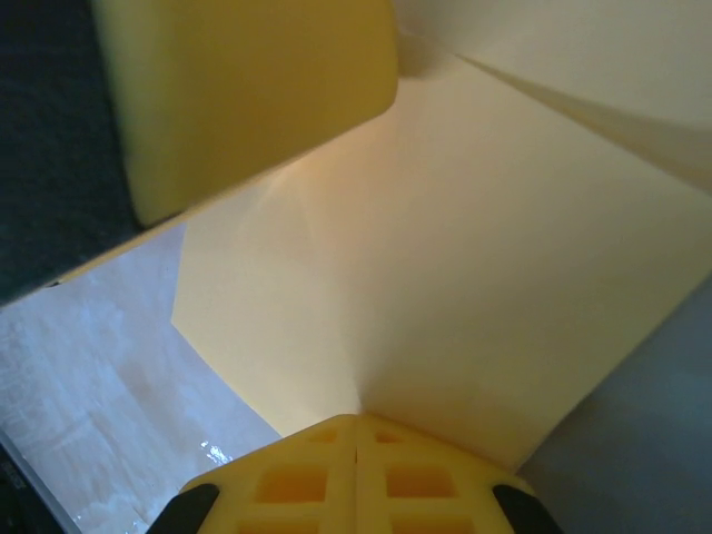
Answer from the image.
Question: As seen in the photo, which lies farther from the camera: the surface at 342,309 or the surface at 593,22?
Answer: the surface at 342,309

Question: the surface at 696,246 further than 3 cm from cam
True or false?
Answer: true

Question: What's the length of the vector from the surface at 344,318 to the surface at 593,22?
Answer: about 6.2 cm

